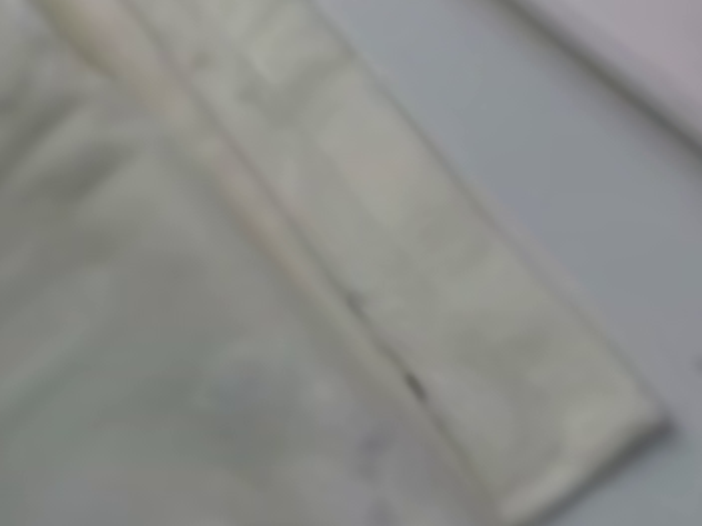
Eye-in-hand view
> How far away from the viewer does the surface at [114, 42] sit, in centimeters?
21 centimeters.
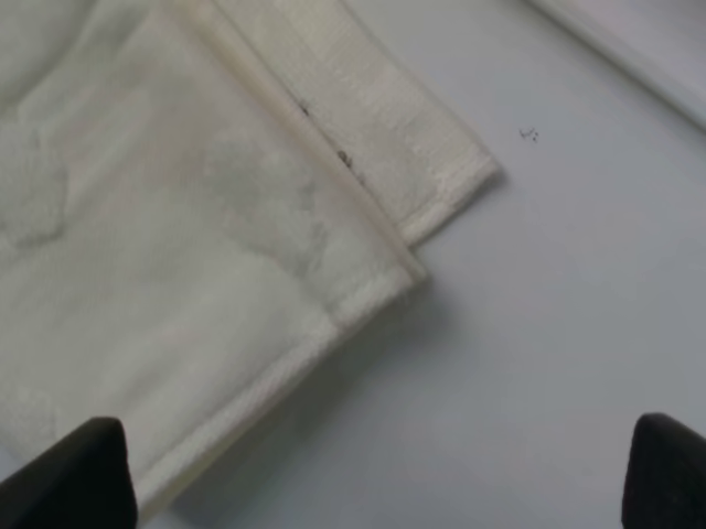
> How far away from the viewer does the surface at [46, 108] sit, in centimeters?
18 centimeters.
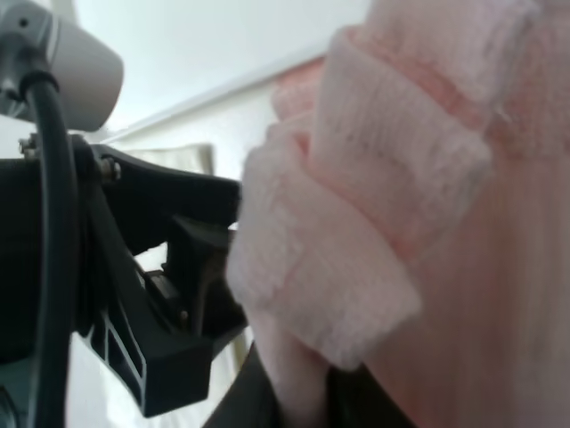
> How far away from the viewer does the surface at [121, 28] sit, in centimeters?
37 centimeters.
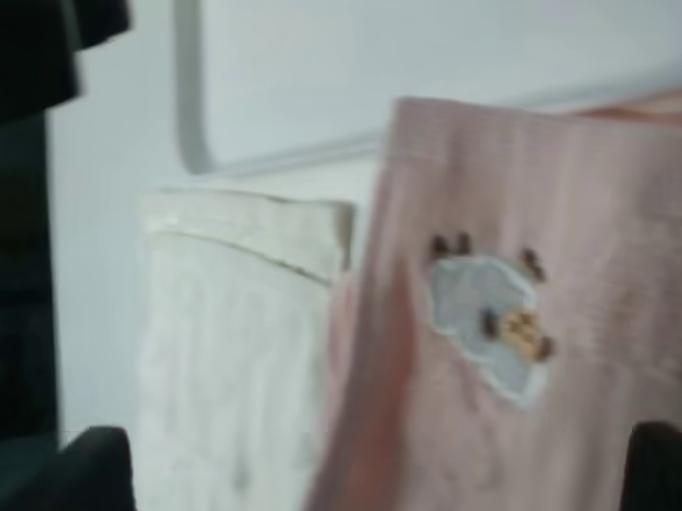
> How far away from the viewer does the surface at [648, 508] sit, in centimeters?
11 centimeters.
